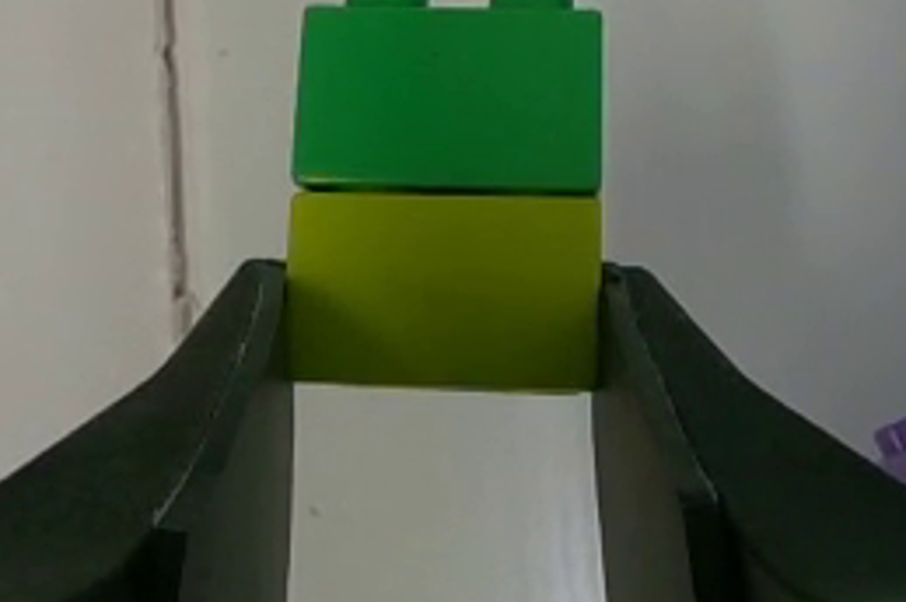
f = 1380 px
Input: Give an estimate of the overall length of the yellow-green lego at (414, 288). Answer in mm. Digits only.
Output: 31
Input: How wide should I open the fingers to get around the yellow-green lego at (414, 288)? Answer in mm. Digits only.
Output: 19
